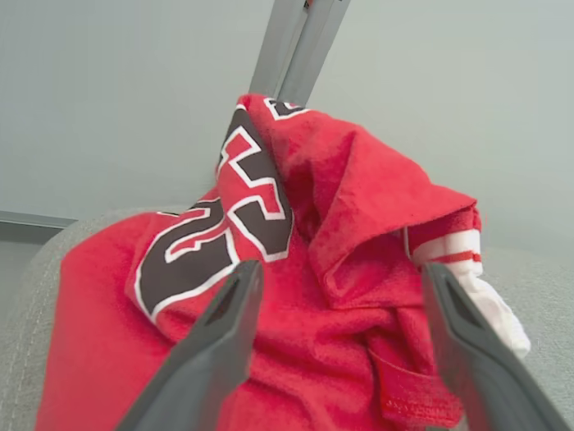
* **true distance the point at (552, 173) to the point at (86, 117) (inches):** 30
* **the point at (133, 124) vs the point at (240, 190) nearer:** point at (240, 190)
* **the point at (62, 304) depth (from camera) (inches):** 7
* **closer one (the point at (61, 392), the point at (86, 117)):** point at (61, 392)
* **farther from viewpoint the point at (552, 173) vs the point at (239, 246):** point at (552, 173)
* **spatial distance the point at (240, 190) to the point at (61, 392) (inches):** 4
